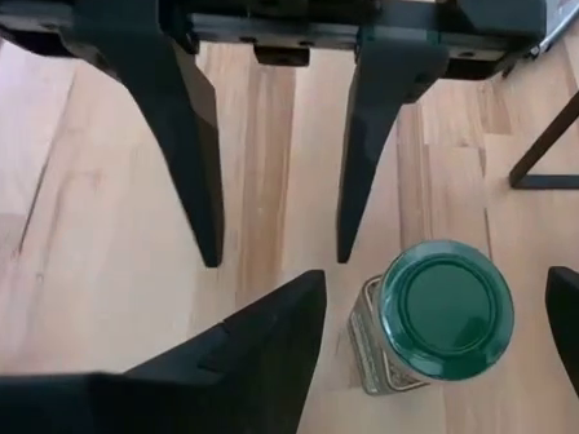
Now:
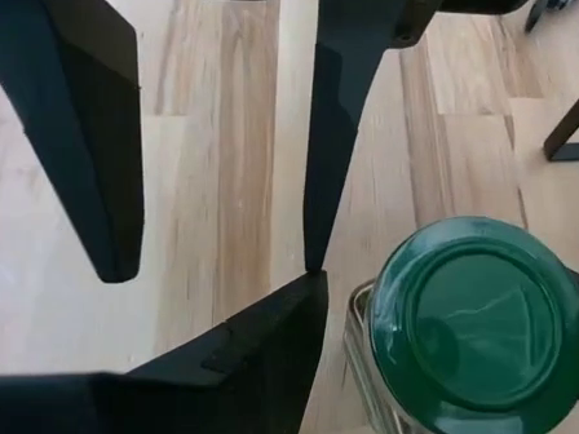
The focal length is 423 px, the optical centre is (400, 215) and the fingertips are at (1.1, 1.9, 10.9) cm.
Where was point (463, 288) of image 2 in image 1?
[435, 287]
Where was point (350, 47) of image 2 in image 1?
[373, 118]
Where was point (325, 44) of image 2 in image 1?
[356, 115]
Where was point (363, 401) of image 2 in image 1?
[357, 364]
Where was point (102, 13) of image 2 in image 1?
[200, 80]
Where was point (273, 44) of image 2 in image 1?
[292, 79]
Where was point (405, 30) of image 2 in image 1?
[408, 97]
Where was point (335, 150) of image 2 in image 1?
[360, 188]
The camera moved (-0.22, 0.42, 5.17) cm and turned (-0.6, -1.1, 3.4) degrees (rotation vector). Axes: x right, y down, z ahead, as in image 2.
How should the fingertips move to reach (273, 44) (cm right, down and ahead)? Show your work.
Match in image 1: (292, 79)
Lens distortion: small
Without the rotation = (292, 79) rotated by (0.6, 1.1, -3.4) degrees = (292, 81)
Disparity in y = 81 − 44 = 37 px
Pixels from centre = 81 − 215 = -134 px
Depth = (focal length × move down − pixels from centre × move ahead) / disparity = (423 × 0.42 − (-134) × 5.17) / 37 = (177.66 − (-692.78)) / 37 = 870.44 / 37 = 23.5 cm
Right of the camera = (x − centre x) × depth / focal length = (273 − 400) × 23.5 / 423 = -7.1 cm
Down from the camera = (y − centre y) × depth / focal length = (44 − 215) × 23.5 / 423 = -9.5 cm
From the fingertips = (right, down, depth) − fingertips = (-7.1, -9.5, 23.5) − (1.1, 1.9, 10.9) = (-8.2, -11.4, 12.6) cm
Would the fingertips close on that exact spot? no
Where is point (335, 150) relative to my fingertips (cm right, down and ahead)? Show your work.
Match in image 1: (360, 188)
Lens distortion: small
Without the rotation = (360, 188) rotated by (0.6, 1.1, -3.4) degrees = (366, 186)
Disparity in y = 186 − 150 = 36 px
Pixels from centre = 186 − 215 = -29 px
Depth = (focal length × move down − pixels from centre × move ahead) / disparity = (423 × 0.42 − (-29) × 5.17) / 36 = (177.66 − (-149.93)) / 36 = 327.59 / 36 = 9.1 cm
Right of the camera = (x − centre x) × depth / focal length = (335 − 400) × 9.1 / 423 = -1.4 cm
Down from the camera = (y − centre y) × depth / focal length = (150 − 215) × 9.1 / 423 = -1.4 cm
From the fingertips = (right, down, depth) − fingertips = (-1.4, -1.4, 9.1) − (1.1, 1.9, 10.9) = (-2.5, -3.3, -1.8) cm
Would the fingertips close on that exact spot? no
